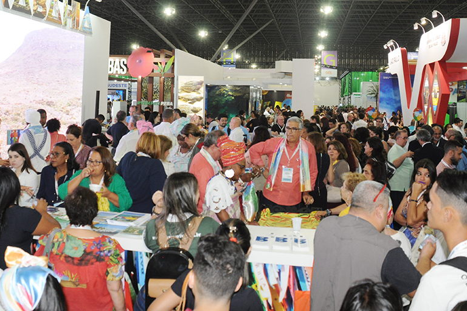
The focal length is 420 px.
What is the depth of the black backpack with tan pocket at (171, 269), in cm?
193.8
